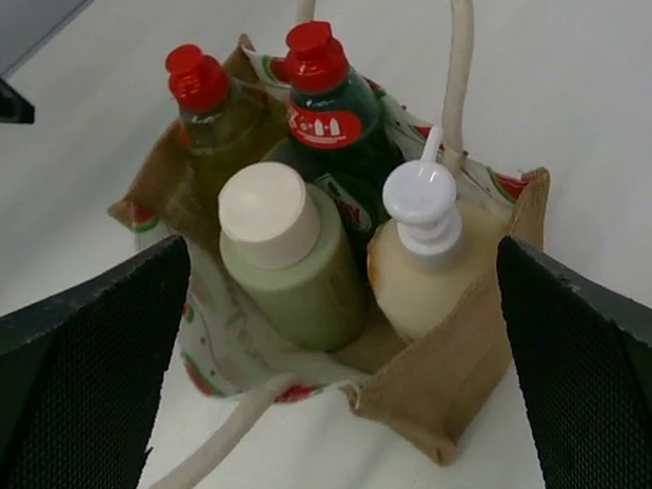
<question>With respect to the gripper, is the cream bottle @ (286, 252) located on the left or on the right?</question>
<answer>Left.</answer>
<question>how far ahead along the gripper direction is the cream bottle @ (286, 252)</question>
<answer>Around 7.2 cm to go.</answer>
